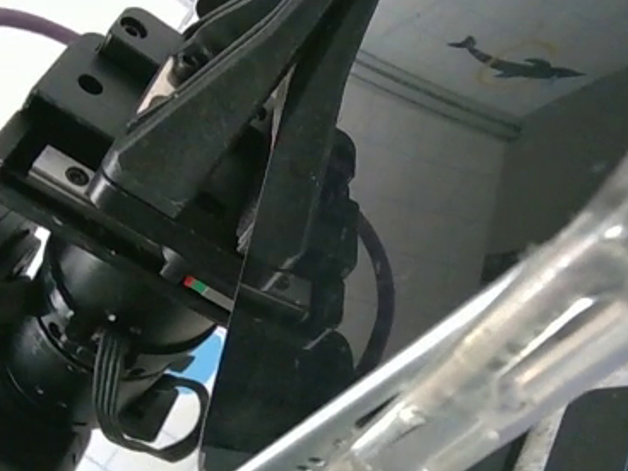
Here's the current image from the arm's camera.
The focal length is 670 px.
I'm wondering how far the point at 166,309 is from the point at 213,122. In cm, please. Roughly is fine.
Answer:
About 6 centimeters
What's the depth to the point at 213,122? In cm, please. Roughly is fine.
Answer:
About 14 centimeters
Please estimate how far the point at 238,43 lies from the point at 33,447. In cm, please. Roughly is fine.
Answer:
About 16 centimeters
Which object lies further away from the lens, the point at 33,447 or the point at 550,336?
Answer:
The point at 33,447
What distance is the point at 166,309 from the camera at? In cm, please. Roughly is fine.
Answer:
About 18 centimeters
